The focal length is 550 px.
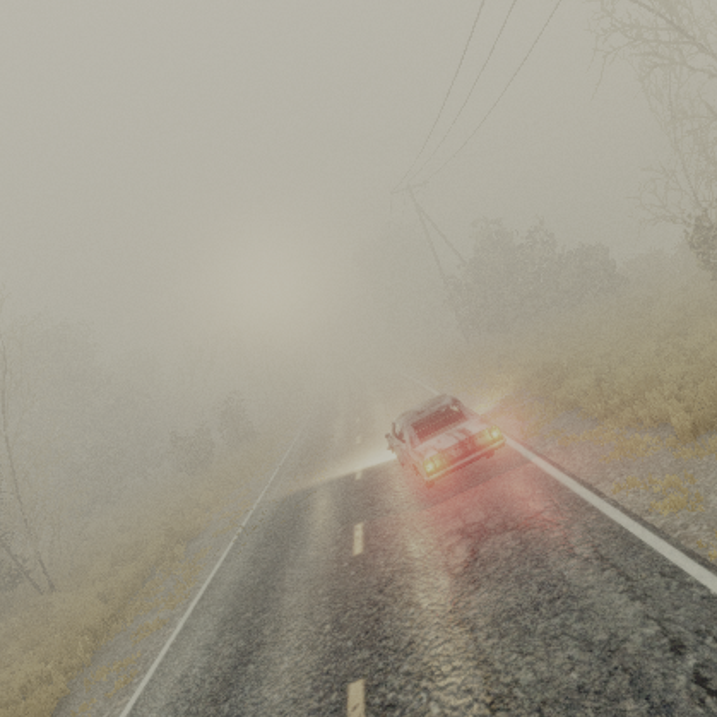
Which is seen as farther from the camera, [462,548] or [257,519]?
[257,519]

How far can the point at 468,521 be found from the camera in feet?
29.8

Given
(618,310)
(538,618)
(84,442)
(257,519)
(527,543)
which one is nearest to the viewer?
(538,618)

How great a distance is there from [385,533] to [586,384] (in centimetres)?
637

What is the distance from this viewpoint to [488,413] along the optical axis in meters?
16.5

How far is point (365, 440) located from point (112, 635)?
9.47 metres

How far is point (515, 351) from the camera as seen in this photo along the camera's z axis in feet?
79.3

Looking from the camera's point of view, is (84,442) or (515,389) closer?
(515,389)

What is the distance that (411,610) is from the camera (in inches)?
283

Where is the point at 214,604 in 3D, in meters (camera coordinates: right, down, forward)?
(-2.63, 4.49, 10.91)

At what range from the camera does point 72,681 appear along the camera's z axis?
11.1 m

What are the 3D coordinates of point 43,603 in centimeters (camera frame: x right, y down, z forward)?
(-947, 726, 1804)

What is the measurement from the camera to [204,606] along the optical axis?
1113 centimetres

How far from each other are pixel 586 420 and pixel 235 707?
8571 mm

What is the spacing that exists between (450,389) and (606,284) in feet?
38.8

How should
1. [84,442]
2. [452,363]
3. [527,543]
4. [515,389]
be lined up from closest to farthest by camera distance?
[527,543], [515,389], [452,363], [84,442]

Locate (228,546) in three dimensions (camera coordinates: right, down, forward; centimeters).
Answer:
(-325, 467, 1473)

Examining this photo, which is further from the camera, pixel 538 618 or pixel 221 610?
pixel 221 610

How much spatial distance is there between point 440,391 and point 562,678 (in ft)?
64.7

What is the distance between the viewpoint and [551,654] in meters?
5.33
